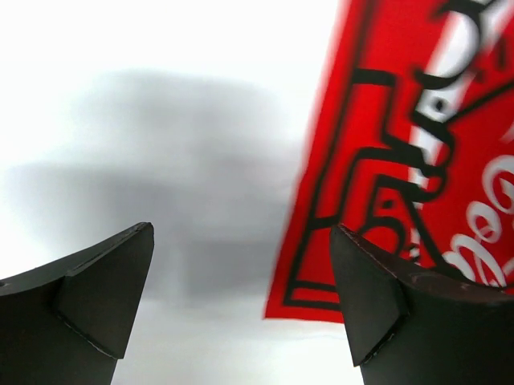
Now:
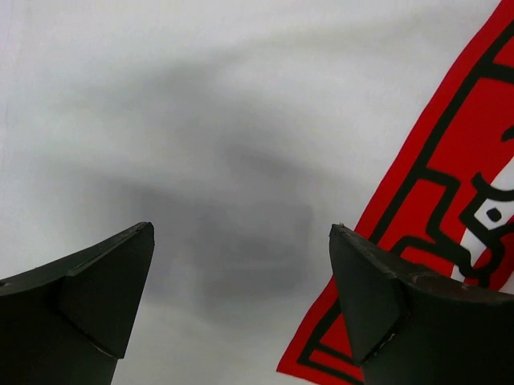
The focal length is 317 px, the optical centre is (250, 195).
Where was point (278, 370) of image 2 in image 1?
[266, 316]
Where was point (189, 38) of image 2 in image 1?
out of view
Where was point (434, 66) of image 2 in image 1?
out of view
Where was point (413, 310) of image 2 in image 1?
on the gripper
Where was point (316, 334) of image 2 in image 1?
[293, 272]
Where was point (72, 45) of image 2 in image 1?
out of view
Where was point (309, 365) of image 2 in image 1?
[294, 304]
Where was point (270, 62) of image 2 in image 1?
out of view
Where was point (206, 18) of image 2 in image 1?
out of view
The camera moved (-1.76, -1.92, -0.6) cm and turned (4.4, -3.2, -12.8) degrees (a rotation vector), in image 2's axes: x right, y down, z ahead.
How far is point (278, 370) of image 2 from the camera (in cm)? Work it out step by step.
Match in image 1: (266, 316)
Lens distortion: small
Without the rotation = (266, 316) rotated by (-4.4, 3.2, 12.8) degrees = (253, 347)
Shift in x = 253 − 278 = -25 px
Pixels from centre = 253 − 250 = 3 px
Depth = (focal length × move right − pixels from centre × move ahead) / shift = (317 × (-1.76) − 3 × (-0.6)) / (-25) = (-557.92 − (-1.8)) / (-25) = -556.12 / (-25) = 22.2 cm
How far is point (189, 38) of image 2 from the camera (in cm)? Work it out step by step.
Match in image 1: out of view, so can't triangulate
Depth by eye ≈ 15.1 cm
